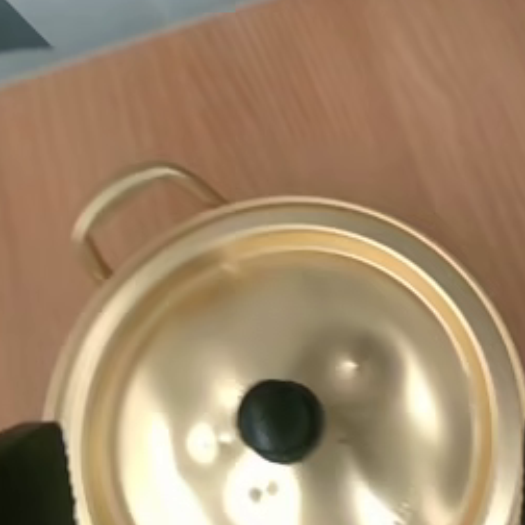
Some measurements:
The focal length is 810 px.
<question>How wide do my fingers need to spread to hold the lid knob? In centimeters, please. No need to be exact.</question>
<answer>approximately 3 centimetres</answer>
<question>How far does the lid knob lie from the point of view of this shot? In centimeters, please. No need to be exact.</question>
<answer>approximately 26 centimetres</answer>
